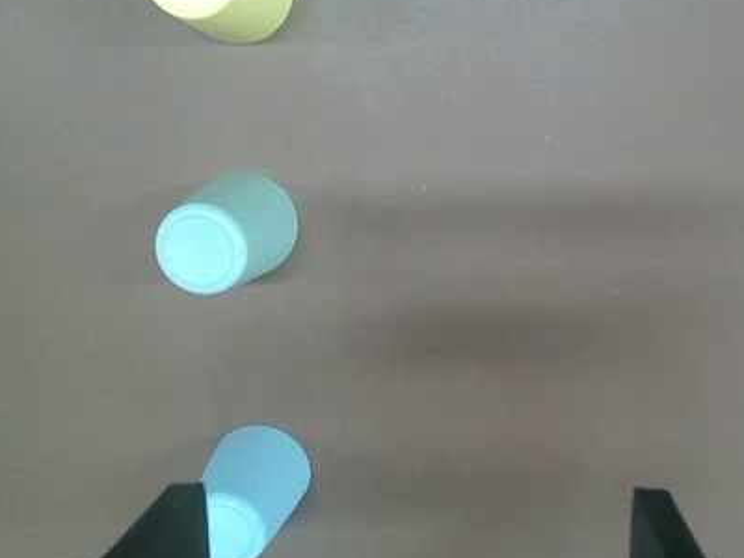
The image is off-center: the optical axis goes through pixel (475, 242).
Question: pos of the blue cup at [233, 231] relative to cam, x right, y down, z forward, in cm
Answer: (-14.2, -0.7, 42.4)

